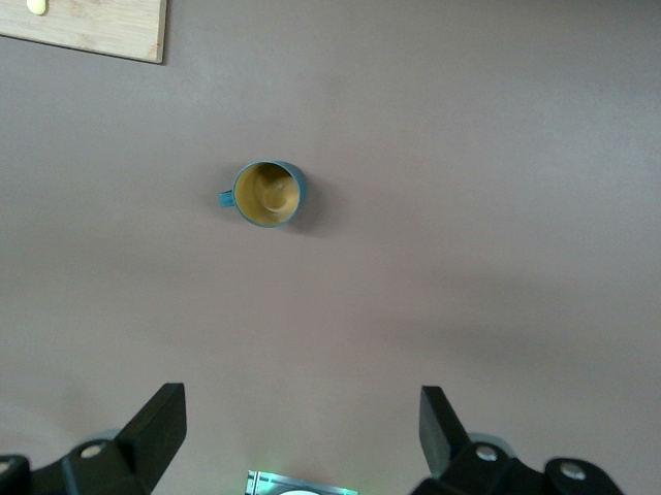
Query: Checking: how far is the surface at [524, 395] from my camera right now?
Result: 62.5 cm, roughly.
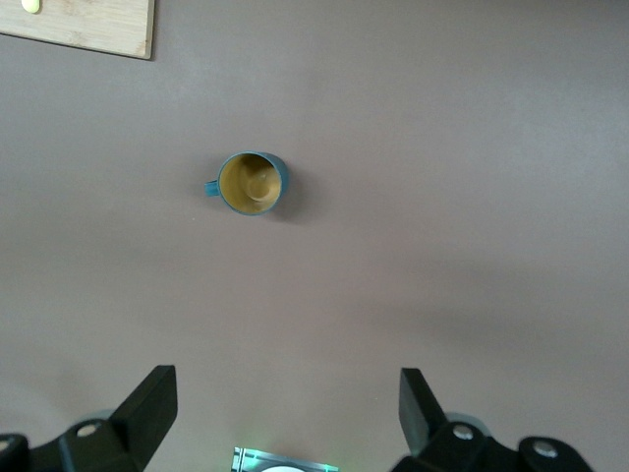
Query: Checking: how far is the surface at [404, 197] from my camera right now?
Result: 56.5 cm, roughly.
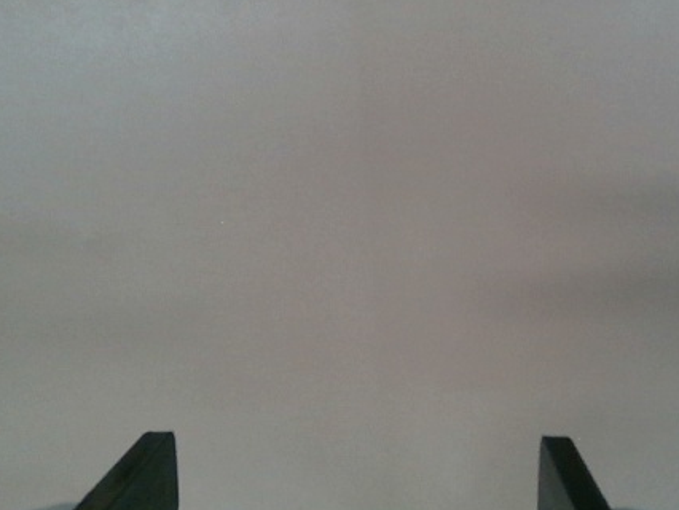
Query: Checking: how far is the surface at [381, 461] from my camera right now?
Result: 66.3 cm, roughly.
